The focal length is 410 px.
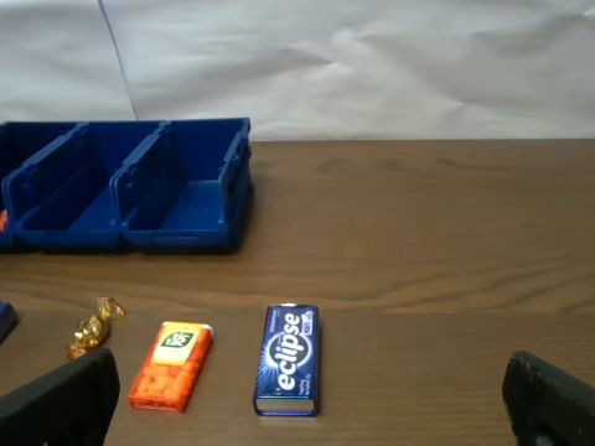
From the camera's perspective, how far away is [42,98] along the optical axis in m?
0.607

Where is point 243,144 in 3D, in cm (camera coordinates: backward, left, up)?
(-43.3, 5.6, 8.3)

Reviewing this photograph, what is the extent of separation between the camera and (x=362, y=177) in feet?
1.680

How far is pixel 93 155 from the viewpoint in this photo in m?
0.488

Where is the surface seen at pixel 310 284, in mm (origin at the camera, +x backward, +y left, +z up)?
(-357, -12, -54)

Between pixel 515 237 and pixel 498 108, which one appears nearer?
pixel 515 237

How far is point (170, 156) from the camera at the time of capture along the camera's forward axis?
466 millimetres

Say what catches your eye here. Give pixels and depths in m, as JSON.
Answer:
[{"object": "tray", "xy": [94, 186], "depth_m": 0.490}]

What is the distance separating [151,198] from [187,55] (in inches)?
9.46

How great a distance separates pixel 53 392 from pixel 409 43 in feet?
1.814

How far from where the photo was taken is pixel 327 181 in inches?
19.98

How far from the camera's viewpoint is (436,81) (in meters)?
0.546

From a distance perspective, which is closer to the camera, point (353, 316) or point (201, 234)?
point (353, 316)

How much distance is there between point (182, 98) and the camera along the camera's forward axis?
1.921 ft

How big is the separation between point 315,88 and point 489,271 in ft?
1.124

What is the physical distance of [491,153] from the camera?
55.1cm

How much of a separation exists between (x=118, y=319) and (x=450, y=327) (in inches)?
10.47

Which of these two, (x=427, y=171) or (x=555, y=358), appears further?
(x=427, y=171)
